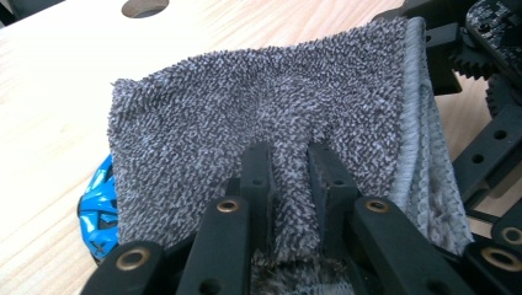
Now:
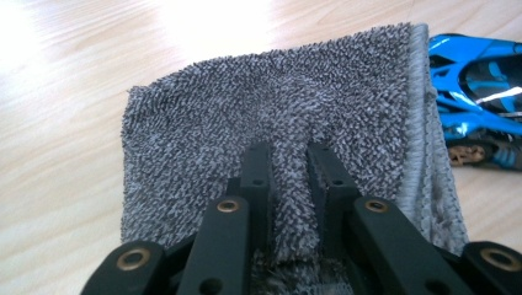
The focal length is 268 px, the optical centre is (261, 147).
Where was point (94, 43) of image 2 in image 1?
out of view
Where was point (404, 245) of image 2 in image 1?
on the gripper
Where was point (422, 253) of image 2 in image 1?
on the gripper
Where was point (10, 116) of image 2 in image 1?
out of view
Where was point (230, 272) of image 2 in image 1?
on the gripper
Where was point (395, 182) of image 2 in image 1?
moved
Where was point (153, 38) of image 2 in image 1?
out of view
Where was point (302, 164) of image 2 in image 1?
moved
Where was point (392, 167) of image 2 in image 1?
moved
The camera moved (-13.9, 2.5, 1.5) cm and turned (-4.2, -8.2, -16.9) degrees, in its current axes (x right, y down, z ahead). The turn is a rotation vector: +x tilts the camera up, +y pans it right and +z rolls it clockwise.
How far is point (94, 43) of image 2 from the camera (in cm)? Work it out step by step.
Match in image 1: out of view, so can't triangulate
Estimated depth ≈ 18.1 cm
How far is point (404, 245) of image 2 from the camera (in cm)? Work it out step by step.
Match in image 1: it moves with the camera, so can't triangulate
Estimated depth ≈ 5.6 cm
